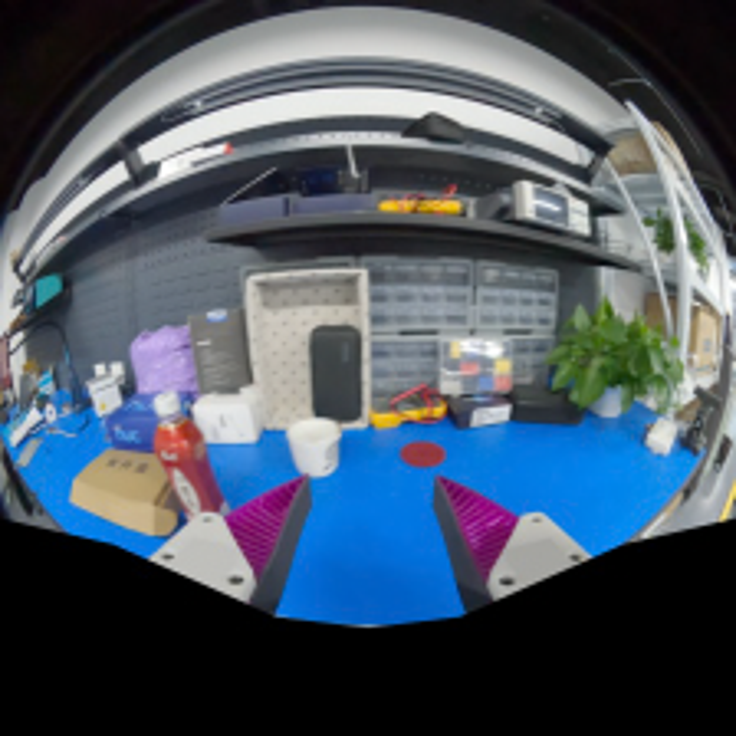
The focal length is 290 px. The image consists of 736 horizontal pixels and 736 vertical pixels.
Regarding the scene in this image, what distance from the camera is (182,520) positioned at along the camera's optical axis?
1.095 feet

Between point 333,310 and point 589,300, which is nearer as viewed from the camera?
point 333,310

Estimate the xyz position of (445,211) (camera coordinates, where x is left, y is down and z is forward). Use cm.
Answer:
(-15.9, -32.6, 52.8)

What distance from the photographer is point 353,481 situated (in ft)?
1.546

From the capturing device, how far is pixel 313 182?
2.012 ft

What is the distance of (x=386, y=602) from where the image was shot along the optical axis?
23.8 cm

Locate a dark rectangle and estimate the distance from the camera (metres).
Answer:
(336, 369), 0.611 metres

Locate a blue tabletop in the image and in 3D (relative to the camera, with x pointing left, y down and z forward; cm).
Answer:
(395, 527), at (-3.7, 23.0, 36.3)

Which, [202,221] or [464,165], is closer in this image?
[464,165]

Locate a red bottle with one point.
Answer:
(179, 455)

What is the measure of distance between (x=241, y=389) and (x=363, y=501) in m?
0.406

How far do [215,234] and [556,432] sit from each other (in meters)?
0.873

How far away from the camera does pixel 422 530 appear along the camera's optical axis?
352 mm

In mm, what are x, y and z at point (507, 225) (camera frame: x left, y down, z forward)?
(-283, -290, 488)

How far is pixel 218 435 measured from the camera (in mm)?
574

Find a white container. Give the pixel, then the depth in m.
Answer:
[228, 418], 0.567 m

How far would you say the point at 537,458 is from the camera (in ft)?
1.594

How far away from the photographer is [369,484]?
0.462 metres

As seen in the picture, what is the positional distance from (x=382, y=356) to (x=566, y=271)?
29.26 inches

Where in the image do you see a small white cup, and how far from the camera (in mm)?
(313, 445), 445 mm

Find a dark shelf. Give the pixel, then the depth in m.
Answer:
(412, 225), 0.507 m

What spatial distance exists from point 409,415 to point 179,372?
1.900 feet
